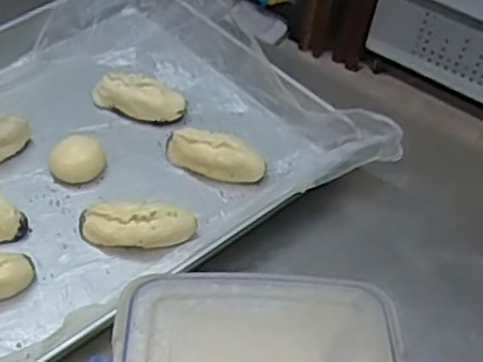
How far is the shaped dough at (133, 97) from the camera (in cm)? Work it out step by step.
Opposite edges: (94, 86), (186, 111)
True size: about 10.6 cm
Size in the image = sqrt((186 - 94)^2 + (111 - 86)^2) = 95 px
Focal length: about 710 px
Depth = focal length * true size / size in the image = 710 * 10.6 / 95 = 79.2 cm
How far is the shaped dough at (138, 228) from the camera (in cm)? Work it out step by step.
Opposite edges: (79, 225), (198, 225)
True size: about 11.4 cm
Size in the image = 198 - 79 = 119 px
Depth = focal length * true size / size in the image = 710 * 11.4 / 119 = 68.0 cm
